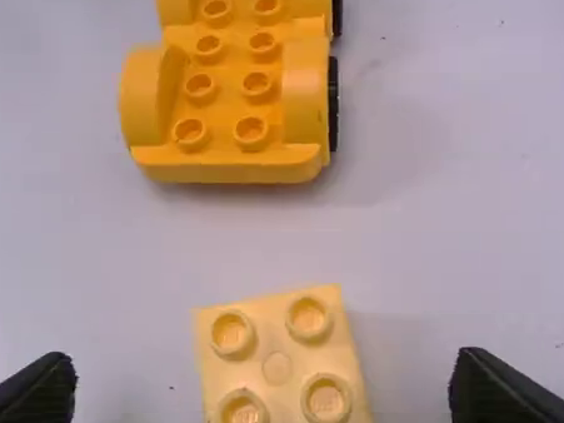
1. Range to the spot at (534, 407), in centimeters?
7.0cm
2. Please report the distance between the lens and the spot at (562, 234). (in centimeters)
12.7cm
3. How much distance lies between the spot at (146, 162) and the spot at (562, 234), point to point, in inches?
4.3in
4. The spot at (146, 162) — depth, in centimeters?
12.9cm
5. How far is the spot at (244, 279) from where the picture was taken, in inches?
5.2in
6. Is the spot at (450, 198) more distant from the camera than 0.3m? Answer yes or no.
no
